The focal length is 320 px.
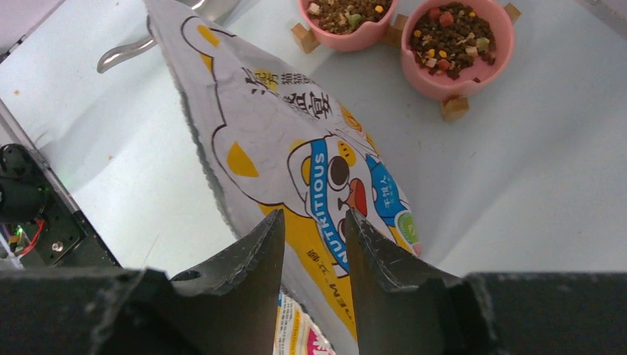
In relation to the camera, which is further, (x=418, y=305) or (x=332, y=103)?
(x=332, y=103)

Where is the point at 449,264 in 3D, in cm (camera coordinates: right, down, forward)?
(16.8, 10.8, 40.0)

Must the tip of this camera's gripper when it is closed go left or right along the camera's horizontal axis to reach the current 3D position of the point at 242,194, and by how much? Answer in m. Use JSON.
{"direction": "left", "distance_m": 0.038}

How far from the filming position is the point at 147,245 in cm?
45.9

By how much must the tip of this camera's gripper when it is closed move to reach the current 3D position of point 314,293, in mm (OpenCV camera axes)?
(0, 41, 13)

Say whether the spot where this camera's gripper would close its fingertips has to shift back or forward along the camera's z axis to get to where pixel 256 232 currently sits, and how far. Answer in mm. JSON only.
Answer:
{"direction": "back", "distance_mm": 40}

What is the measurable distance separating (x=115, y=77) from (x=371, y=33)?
39.9cm

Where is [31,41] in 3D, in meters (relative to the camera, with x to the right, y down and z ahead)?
(-0.478, -0.230, 0.529)

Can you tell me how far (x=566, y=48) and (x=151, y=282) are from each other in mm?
542

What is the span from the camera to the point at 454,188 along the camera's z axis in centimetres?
40.9

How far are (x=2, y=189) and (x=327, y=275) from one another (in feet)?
1.631

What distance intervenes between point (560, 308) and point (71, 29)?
2.299 ft

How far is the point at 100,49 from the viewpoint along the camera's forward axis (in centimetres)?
50.8

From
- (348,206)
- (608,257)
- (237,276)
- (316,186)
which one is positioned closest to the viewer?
(237,276)

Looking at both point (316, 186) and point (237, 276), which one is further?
point (316, 186)

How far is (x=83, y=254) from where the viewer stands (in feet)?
1.542

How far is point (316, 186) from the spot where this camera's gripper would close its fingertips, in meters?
0.068

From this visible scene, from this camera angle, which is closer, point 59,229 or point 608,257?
point 608,257

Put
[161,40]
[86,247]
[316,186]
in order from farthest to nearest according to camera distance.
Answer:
[86,247], [316,186], [161,40]

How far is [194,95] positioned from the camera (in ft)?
0.560

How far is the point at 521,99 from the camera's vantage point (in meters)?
0.411

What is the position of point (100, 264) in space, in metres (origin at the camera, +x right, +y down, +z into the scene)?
(-0.317, 0.126, 0.464)

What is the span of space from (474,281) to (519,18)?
516mm

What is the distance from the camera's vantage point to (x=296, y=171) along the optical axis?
0.206 m

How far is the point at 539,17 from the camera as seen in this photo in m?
0.421

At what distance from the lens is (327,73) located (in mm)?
449

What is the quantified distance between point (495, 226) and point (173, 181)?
0.444 m
